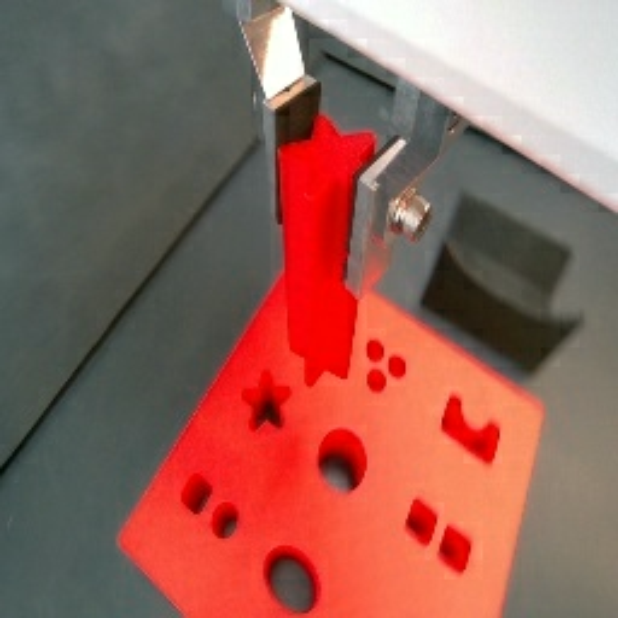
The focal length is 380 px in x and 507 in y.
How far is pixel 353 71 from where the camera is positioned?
1.783 ft

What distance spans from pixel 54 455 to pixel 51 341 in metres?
0.073

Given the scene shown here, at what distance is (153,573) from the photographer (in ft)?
0.788

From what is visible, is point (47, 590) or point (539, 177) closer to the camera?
point (47, 590)

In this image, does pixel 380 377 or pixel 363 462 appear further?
pixel 380 377

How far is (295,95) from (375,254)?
5.0cm

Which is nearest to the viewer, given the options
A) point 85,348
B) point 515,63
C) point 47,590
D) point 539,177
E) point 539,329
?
point 515,63

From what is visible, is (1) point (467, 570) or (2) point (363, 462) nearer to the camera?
(1) point (467, 570)

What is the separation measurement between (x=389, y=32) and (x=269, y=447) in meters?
0.233

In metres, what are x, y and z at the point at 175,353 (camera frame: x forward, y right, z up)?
(0.357, -0.120, -0.030)

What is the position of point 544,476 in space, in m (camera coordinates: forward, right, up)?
(0.319, 0.207, -0.106)

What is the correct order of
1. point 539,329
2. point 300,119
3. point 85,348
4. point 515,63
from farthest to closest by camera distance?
point 85,348 > point 539,329 > point 300,119 > point 515,63

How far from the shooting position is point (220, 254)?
40.5cm

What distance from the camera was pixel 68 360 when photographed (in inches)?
13.23

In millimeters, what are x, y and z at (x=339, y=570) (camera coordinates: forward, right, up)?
(243, 24, -126)

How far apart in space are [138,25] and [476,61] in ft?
1.313

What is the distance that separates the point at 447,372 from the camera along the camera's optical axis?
302 mm

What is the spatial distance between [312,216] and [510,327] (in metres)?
0.280

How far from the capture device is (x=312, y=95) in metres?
0.133

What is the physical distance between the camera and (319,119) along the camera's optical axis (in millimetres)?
140

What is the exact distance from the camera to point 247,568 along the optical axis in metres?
0.243

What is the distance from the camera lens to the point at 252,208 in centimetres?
43.2

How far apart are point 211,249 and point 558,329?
1.083 ft
